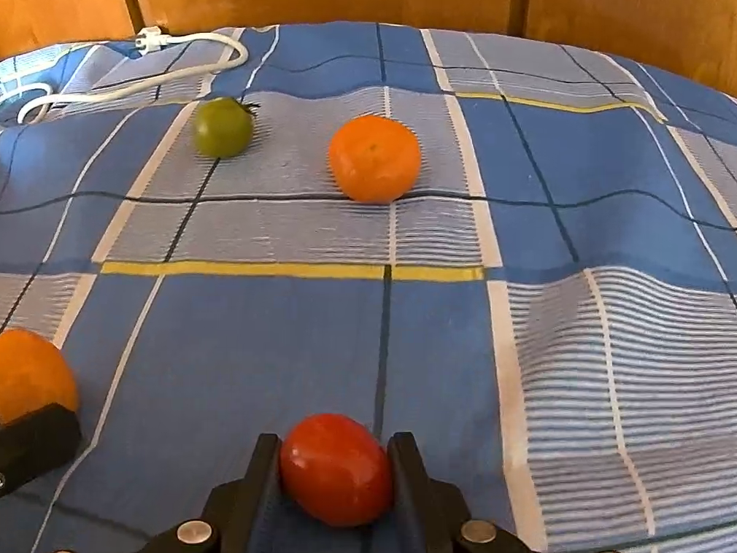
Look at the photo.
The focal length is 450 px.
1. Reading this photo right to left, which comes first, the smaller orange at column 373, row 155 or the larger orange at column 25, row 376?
The smaller orange.
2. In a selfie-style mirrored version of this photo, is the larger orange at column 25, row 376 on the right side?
Yes.
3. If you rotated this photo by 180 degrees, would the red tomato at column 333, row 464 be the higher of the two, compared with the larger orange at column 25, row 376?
Yes.
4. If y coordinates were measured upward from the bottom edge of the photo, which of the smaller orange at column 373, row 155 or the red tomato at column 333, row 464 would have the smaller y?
The red tomato.
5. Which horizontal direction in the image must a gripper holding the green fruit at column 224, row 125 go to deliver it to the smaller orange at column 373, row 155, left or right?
Right.
